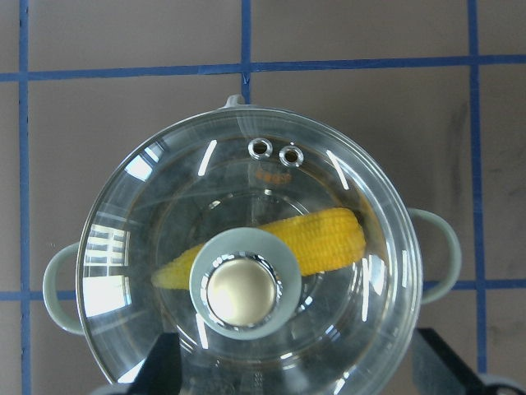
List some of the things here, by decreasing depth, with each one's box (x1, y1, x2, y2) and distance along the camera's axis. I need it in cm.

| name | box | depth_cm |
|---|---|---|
| yellow corn cob | [152, 208, 366, 289] | 30.3 |
| glass pot lid | [77, 105, 422, 395] | 22.7 |

